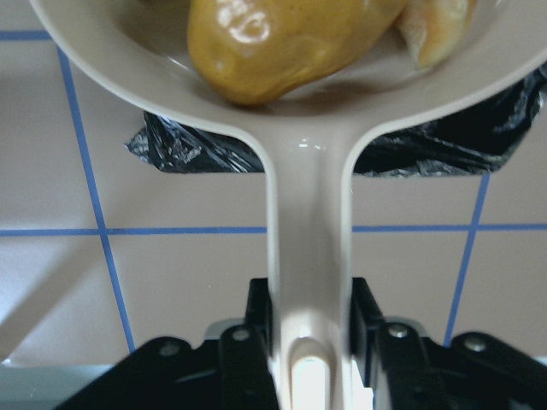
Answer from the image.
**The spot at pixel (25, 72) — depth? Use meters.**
around 0.423 m

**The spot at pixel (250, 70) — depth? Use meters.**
around 0.169 m

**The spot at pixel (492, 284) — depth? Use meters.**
around 0.569 m

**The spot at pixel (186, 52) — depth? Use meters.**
around 0.193 m

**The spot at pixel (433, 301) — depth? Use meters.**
around 0.580 m

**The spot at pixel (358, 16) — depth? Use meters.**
around 0.160 m

